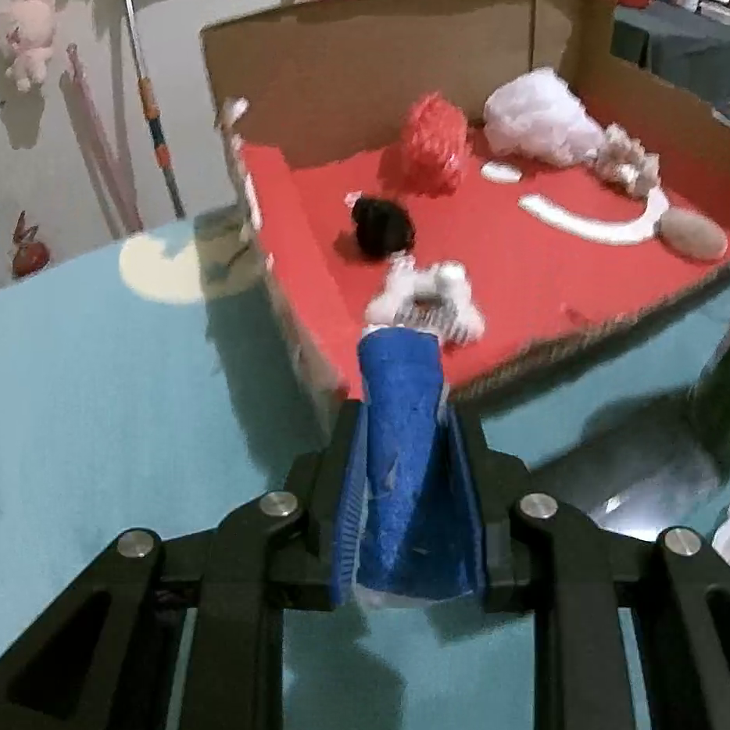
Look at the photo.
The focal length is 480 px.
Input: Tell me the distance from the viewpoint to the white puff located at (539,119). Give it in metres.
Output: 0.343 metres
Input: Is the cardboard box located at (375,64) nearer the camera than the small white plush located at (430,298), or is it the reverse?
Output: the small white plush
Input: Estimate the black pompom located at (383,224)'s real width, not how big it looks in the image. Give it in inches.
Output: 1.4 inches
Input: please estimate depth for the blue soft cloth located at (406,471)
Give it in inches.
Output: 4.2 inches
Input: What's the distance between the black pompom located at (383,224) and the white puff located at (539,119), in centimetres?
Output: 16.5 centimetres
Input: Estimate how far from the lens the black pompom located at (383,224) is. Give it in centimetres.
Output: 27.4 centimetres
